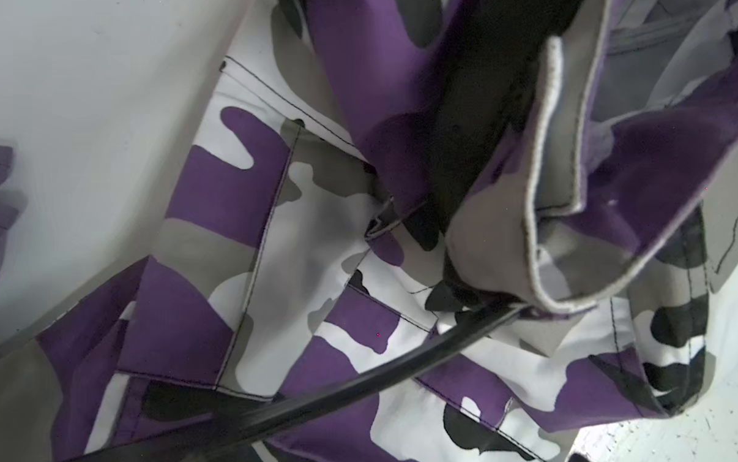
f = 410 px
Range to pixel (347,5)? In cm, please. Round it.
Answer:
15 centimetres.
Camera-to-pixel (227,212) range? In cm, please. Round it.
Answer:
22 centimetres.
How far is pixel (324,171) away from pixel (227,212)? In cm, please. Round it.
Answer:
6 centimetres.
So how far away from us is pixel (133,233) in this picture? In cm, please. Round it.
Answer:
27 centimetres.
distance camera pixel (364,412)
In cm, please. Round it.
Answer:
24 centimetres.
Find the distance between pixel (347,5) and pixel (393,288). In cm, please. Round it.
Answer:
16 centimetres.
does pixel (393,288) exceed 10 centimetres in distance from the camera
Write 1 for yes and 0 for no.
Answer:
1
